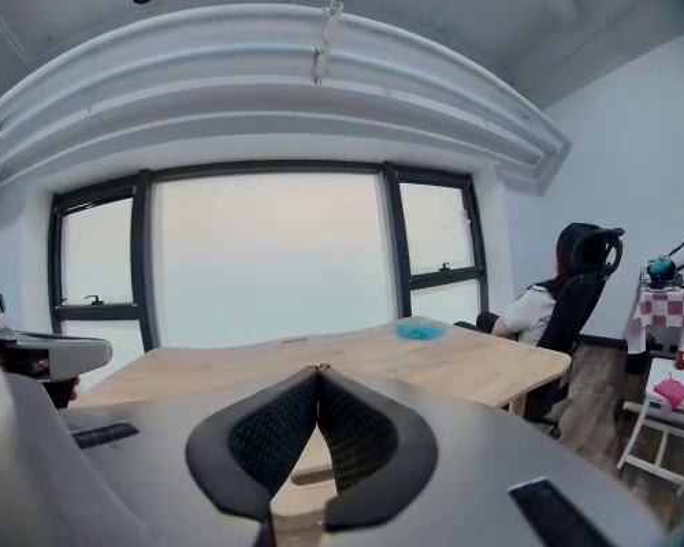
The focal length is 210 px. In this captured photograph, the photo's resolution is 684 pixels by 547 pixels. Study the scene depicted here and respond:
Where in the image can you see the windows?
(267, 261)

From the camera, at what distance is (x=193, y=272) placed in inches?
40.85

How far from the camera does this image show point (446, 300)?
1588mm

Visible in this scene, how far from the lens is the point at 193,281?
1038 millimetres

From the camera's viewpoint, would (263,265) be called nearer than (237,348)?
No

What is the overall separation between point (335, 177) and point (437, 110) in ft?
2.690

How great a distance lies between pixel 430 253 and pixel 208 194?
1601mm

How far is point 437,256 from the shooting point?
156.0cm

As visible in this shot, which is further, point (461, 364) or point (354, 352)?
point (354, 352)

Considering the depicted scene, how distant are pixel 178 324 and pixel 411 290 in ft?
5.049

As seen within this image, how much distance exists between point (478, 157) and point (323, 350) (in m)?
1.733

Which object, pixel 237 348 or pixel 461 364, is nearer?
pixel 461 364

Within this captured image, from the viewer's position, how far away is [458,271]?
5.259 ft

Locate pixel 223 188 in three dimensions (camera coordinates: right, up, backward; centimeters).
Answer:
(-72.4, 52.6, -108.7)

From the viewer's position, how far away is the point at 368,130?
3.404 feet

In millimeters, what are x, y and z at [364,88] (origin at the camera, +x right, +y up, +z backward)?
(143, 981, -866)

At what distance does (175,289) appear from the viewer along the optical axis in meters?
1.002

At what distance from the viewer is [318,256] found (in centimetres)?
128.2
